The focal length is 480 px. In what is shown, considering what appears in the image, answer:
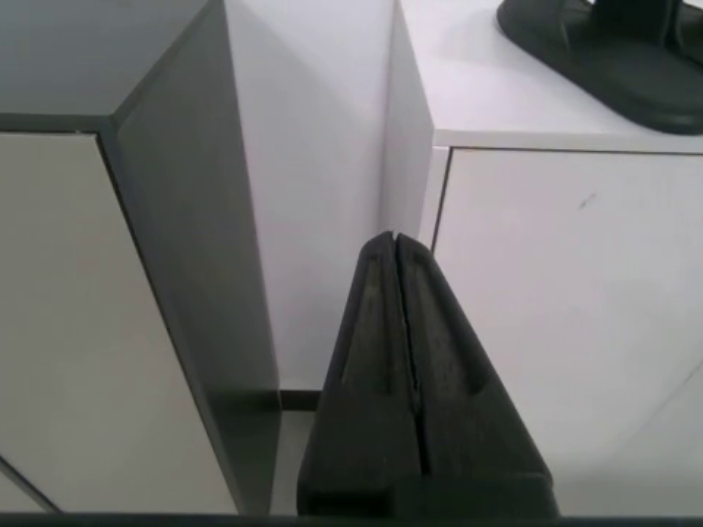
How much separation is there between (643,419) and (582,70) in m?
0.309

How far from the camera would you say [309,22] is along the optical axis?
1.405 ft

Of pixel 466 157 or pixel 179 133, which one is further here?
pixel 179 133

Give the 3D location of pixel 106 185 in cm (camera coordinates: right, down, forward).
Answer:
(-12.7, -4.1, 24.8)

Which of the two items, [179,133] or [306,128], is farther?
[306,128]

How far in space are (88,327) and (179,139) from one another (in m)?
0.140

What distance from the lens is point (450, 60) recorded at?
27.7 cm

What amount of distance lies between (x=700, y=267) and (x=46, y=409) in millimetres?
483

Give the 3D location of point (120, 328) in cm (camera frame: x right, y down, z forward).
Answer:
(-15.6, 4.4, 32.3)

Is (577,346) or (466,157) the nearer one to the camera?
(466,157)

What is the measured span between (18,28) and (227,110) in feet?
0.542

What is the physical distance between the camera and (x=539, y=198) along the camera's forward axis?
0.776 ft

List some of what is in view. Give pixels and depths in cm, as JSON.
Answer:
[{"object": "black slippers", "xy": [620, 59], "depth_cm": 25.8}]

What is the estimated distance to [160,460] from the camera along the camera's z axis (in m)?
0.451

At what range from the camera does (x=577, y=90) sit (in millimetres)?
254

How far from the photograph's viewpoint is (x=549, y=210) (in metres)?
0.242

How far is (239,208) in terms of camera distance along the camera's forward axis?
1.645ft

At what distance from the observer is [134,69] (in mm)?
272
